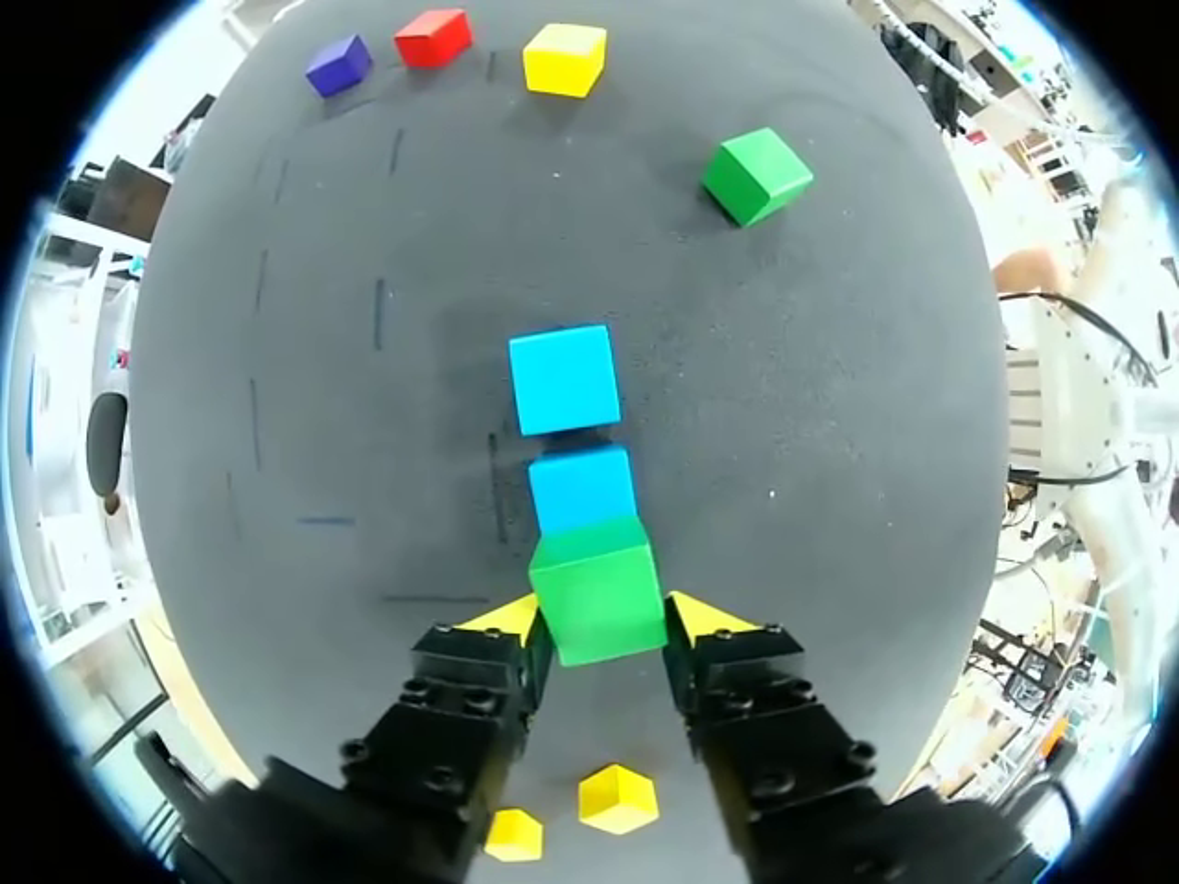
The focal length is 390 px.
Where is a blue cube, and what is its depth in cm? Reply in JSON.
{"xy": [562, 369], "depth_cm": 11.3}
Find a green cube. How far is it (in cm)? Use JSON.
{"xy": [595, 581], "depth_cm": 9.1}
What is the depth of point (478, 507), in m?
0.144
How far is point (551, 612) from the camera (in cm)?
9.1
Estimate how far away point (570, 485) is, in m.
0.116
